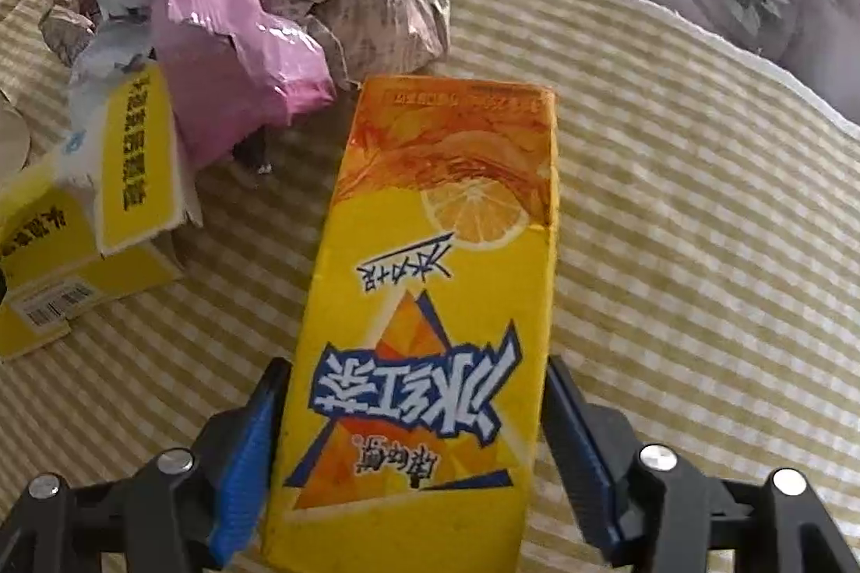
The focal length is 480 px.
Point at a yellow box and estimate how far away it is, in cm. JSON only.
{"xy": [414, 400], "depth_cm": 9.4}
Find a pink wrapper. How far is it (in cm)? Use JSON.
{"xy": [241, 69], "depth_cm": 10.7}
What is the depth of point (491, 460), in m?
0.087
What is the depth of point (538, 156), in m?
0.116
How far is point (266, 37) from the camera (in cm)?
10.9
